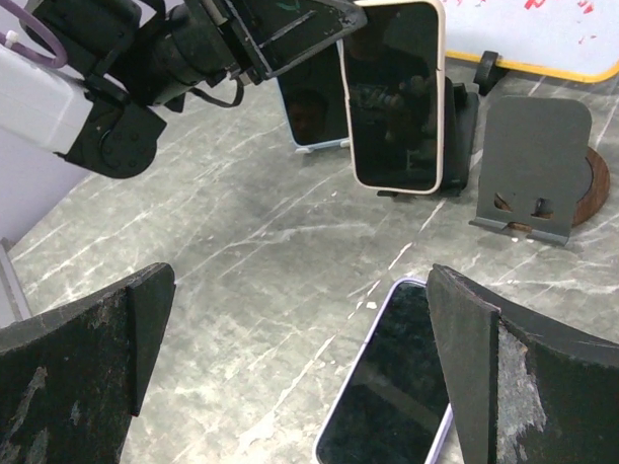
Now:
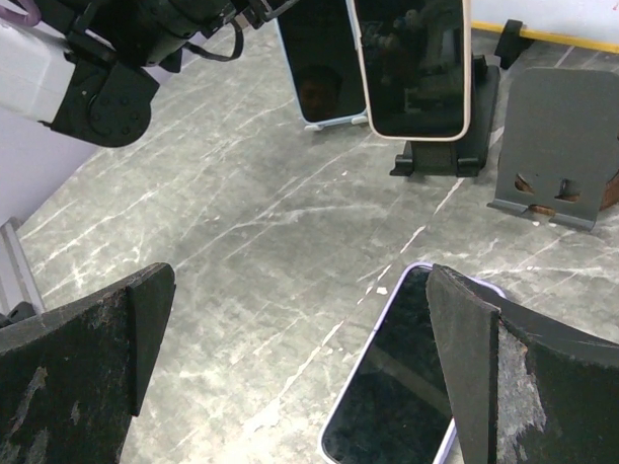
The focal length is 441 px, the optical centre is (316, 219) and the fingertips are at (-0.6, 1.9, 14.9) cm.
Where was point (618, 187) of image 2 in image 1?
[588, 206]
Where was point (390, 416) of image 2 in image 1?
[382, 425]
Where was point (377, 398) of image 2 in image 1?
[368, 407]
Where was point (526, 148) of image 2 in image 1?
[503, 169]
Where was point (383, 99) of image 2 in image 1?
[365, 137]
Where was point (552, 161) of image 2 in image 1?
[528, 181]
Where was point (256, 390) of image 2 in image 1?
[251, 404]
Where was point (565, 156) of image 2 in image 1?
[540, 177]
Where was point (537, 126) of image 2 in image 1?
[513, 149]
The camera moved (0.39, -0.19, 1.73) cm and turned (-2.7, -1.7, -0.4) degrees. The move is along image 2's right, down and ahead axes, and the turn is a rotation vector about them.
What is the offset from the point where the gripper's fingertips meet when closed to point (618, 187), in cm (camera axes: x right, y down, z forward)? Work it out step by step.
Same point in image 1: (588, 206)
Lens distortion: small
Without the rotation = (588, 206) rotated by (2.7, 1.7, 0.4) degrees = (607, 187)
Shift in x = 607 - 618 = -11 px
Pixels from centre = 607 - 316 = 291 px
Depth = (focal length * move right - pixels from centre * move ahead) / shift = (441 * 0.39 - 291 * 1.73) / (-11) = (171.99 - 503.43) / (-11) = -331.44 / (-11) = 30.1 cm
Right of the camera ≈ 20.8 cm
Down from the camera ≈ -2.2 cm
Offset = (right, down, depth) - fingertips = (20.8, -2.2, 30.1) - (-0.6, 1.9, 14.9) = (21.4, -4.1, 15.2) cm
Between the fingers? no
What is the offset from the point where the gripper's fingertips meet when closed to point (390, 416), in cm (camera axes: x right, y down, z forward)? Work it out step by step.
Same point in image 1: (382, 425)
Lens distortion: small
Without the rotation = (382, 425) rotated by (2.7, 1.7, 0.4) degrees = (393, 402)
Shift in y = 402 - 416 = -14 px
Pixels from centre = 402 - 219 = 183 px
Depth = (focal length * move down - pixels from centre * move ahead) / shift = (441 * (-0.19) - 183 * 1.73) / (-14) = (-83.79 - 316.59) / (-14) = -400.38 / (-14) = 28.6 cm
Right of the camera = (x - centre x) * depth / focal length = (390 - 316) * 28.6 / 441 = 4.8 cm
Down from the camera = (y - centre y) * depth / focal length = (416 - 219) * 28.6 / 441 = 12.8 cm
Offset = (right, down, depth) - fingertips = (4.8, 12.8, 28.6) - (-0.6, 1.9, 14.9) = (5.4, 10.9, 13.7) cm
Between the fingers? no
